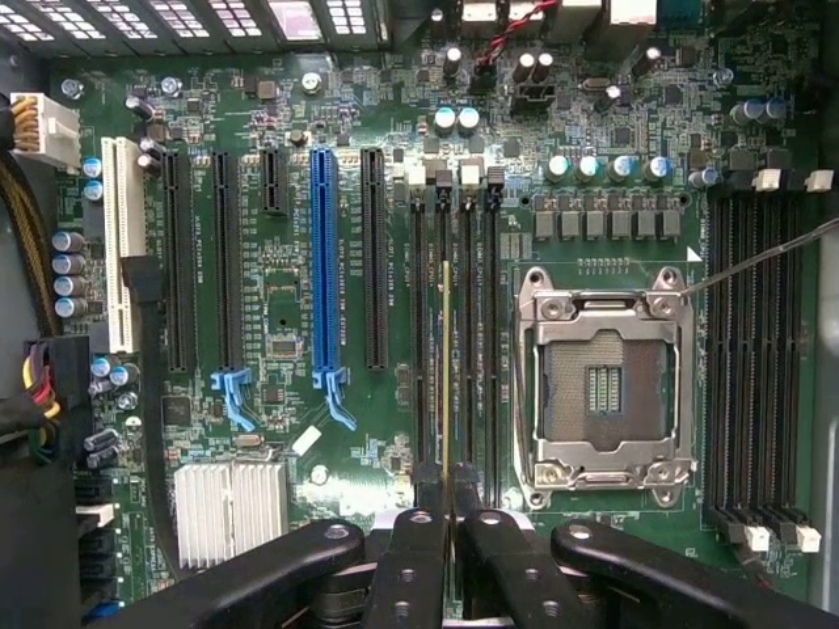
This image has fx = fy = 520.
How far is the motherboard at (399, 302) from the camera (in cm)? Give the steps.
Real size ≈ 31.6 cm
Edges: (61, 305), (813, 300)
Apparent size = √((813 - 61)² + (305 - 300)²) = 752 px
Distance from the camera = focal length · real size / apparent size = 520 · 31.6 / 752 = 21.9 cm
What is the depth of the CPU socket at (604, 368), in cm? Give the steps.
Real size ≈ 8.3 cm
Edges: (604, 291), (604, 489)
Apparent size = 489 - 291 = 198 px
Distance from the camera = focal length · real size / apparent size = 520 · 8.3 / 198 = 21.8 cm
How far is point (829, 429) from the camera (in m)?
0.214
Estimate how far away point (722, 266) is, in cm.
21.2
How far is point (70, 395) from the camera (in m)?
0.204
